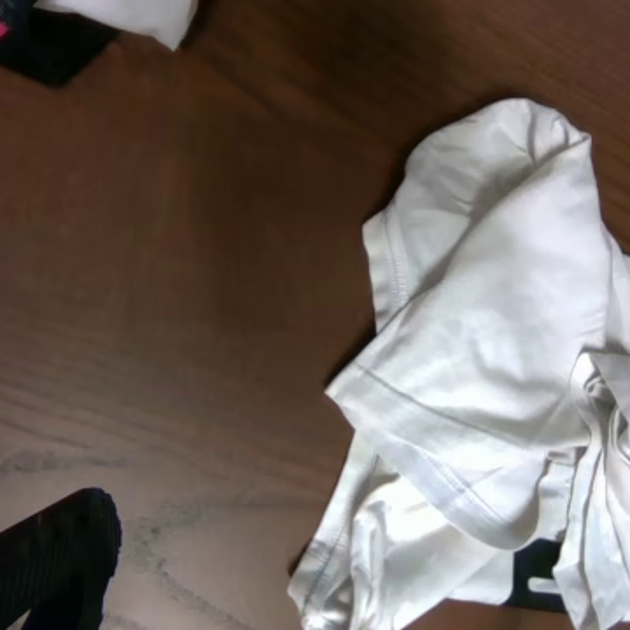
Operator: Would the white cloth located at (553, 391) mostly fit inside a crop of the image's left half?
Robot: No.
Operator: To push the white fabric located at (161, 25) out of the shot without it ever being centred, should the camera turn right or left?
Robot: Right.
